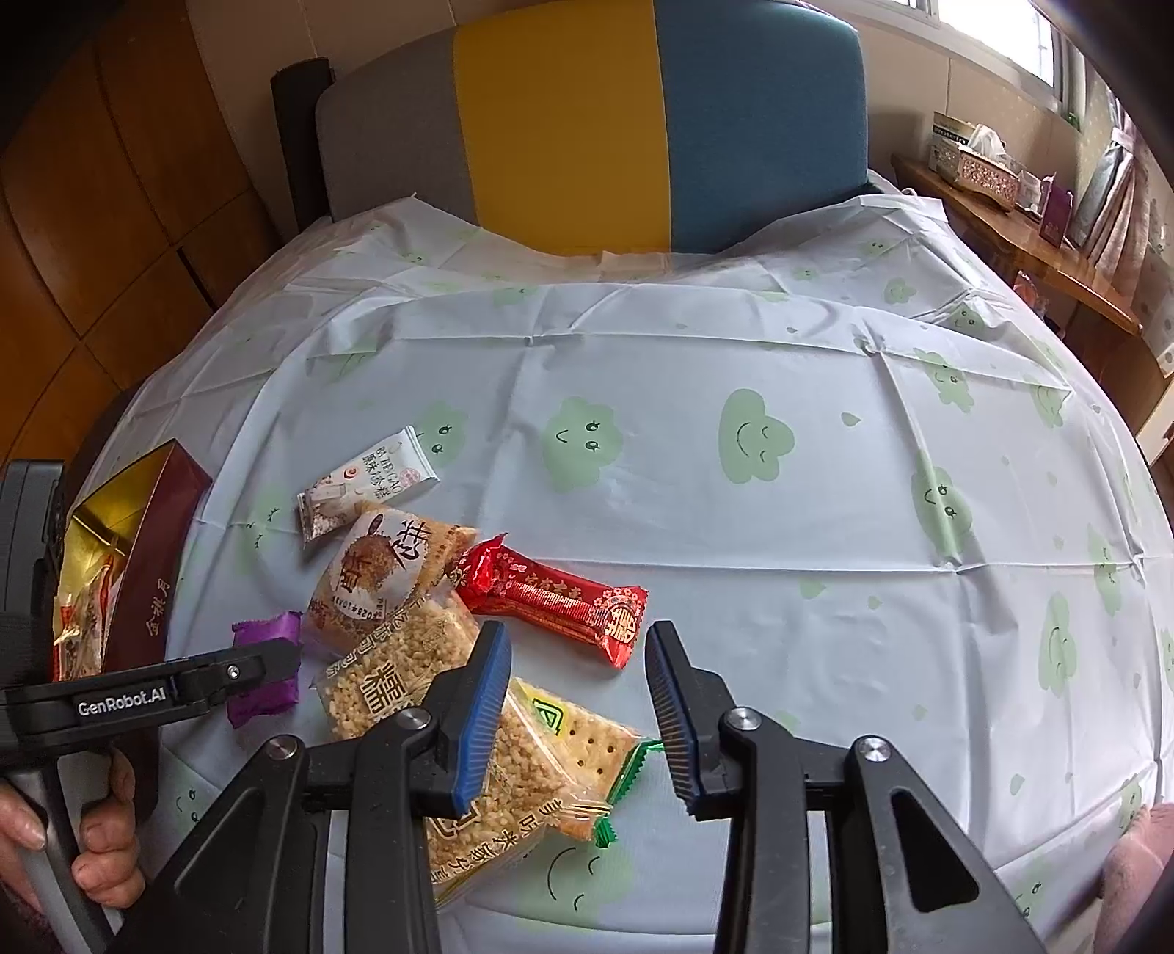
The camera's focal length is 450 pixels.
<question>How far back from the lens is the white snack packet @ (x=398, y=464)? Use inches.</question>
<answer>roughly 9.7 inches</answer>
